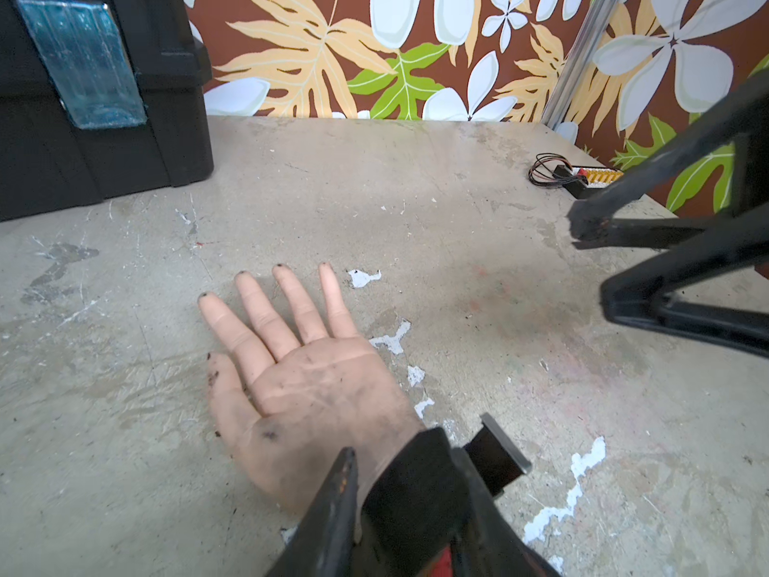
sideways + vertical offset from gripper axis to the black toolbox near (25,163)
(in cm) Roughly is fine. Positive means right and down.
(-28, -5)

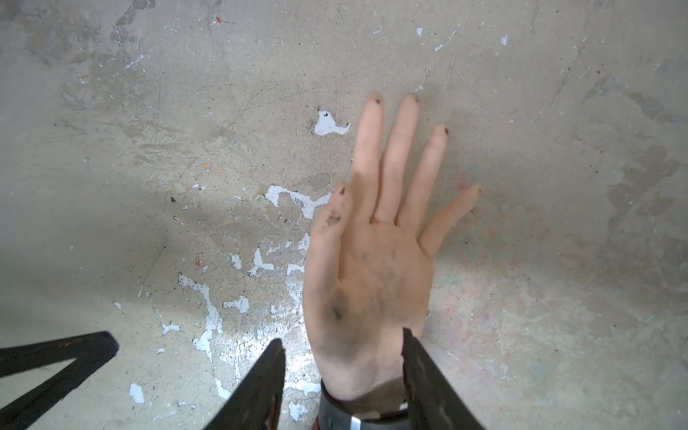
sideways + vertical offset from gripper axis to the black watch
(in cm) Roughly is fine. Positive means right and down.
(-1, +6)

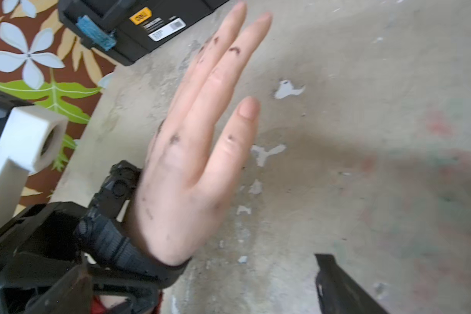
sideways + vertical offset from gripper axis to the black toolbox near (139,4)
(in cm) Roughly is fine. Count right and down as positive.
(-11, -7)

